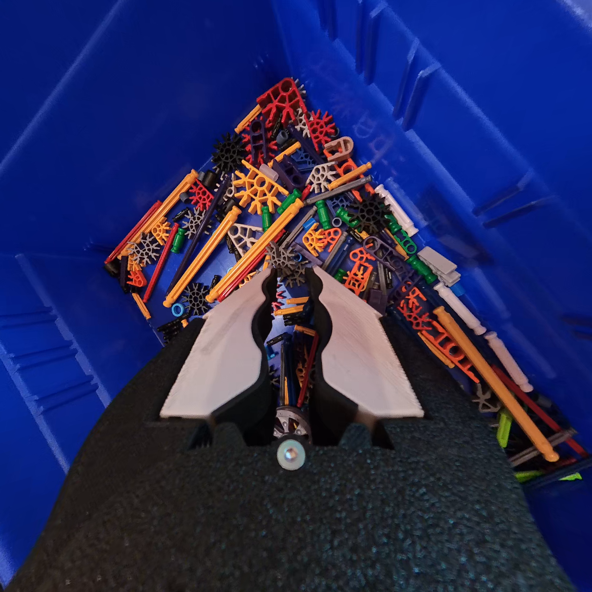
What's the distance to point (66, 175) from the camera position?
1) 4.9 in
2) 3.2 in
1) 4.9 in
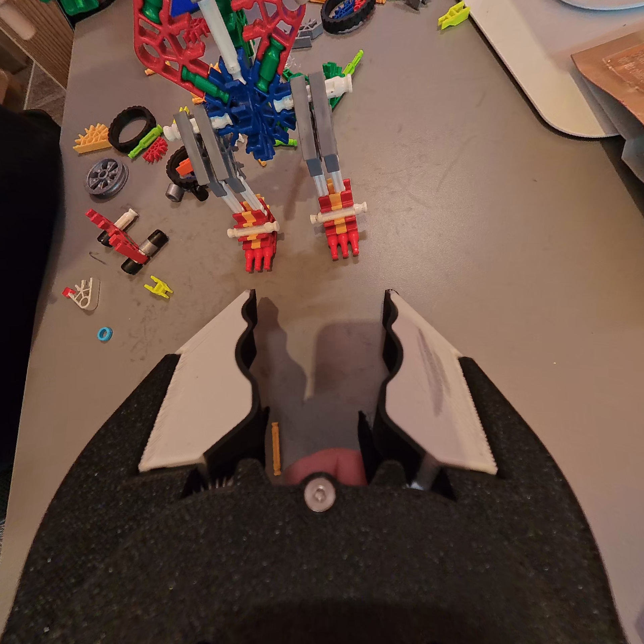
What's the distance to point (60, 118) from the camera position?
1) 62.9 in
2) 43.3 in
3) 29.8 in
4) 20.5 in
1) 62.9 in
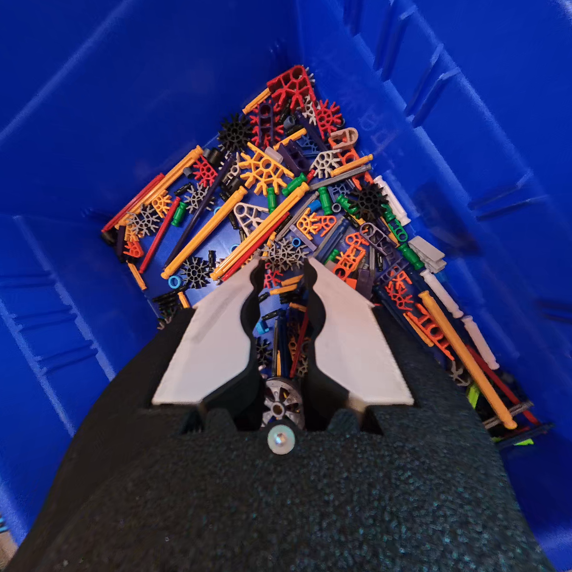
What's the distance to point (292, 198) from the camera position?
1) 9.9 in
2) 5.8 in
2) 5.8 in
